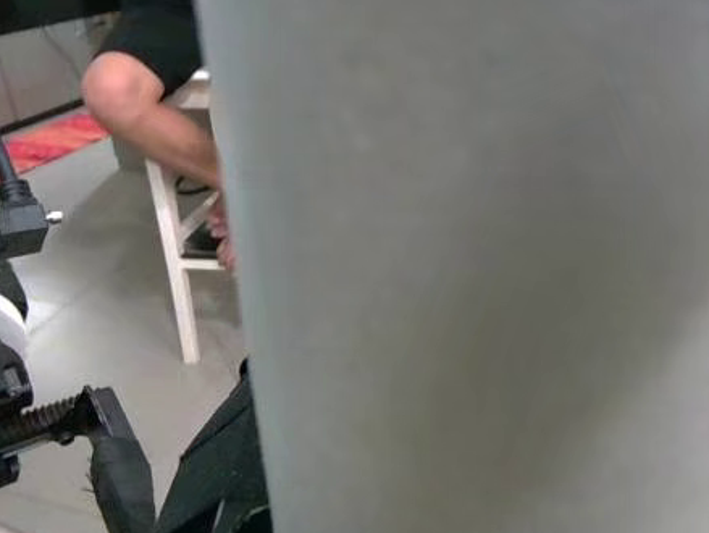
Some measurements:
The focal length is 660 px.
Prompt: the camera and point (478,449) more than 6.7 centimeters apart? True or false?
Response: false

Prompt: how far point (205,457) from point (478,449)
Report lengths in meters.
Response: roughly 0.036 meters

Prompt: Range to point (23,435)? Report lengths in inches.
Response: roughly 8.7 inches

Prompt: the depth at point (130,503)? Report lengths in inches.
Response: roughly 8.0 inches

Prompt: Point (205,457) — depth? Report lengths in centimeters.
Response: roughly 7.5 centimeters

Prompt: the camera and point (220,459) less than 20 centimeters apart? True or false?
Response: true

